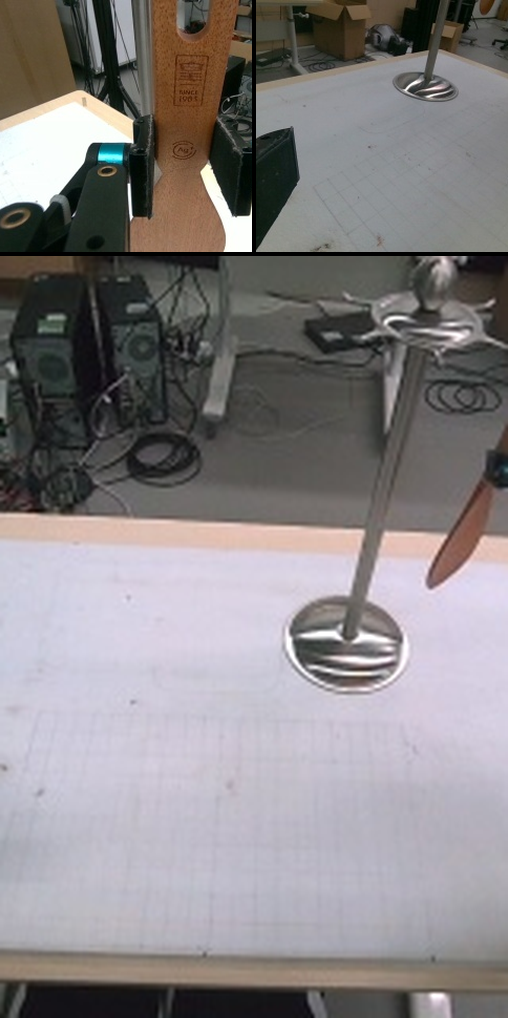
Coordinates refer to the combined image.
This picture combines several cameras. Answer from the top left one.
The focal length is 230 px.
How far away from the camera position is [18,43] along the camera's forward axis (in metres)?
1.831

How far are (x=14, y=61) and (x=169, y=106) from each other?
204.6 cm

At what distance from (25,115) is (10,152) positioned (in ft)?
0.583

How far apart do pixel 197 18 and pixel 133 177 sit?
3.618 metres

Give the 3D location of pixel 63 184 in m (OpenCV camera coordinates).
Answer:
(-0.127, 0.121, 0.497)

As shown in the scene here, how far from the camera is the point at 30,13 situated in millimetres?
1768

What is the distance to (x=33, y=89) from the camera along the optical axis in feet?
6.714

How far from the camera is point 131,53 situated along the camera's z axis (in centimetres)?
246.2

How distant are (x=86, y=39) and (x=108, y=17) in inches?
7.81

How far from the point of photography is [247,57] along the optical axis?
2101mm

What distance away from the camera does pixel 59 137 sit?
633 millimetres

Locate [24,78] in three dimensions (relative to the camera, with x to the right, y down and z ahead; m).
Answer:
(-0.805, -0.386, 1.971)

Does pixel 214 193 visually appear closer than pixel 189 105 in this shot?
No

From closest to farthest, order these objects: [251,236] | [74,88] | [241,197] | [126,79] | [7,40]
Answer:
[241,197], [251,236], [7,40], [74,88], [126,79]

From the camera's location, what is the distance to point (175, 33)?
2.88 inches

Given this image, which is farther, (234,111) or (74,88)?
(74,88)

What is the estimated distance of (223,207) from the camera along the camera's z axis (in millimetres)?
395
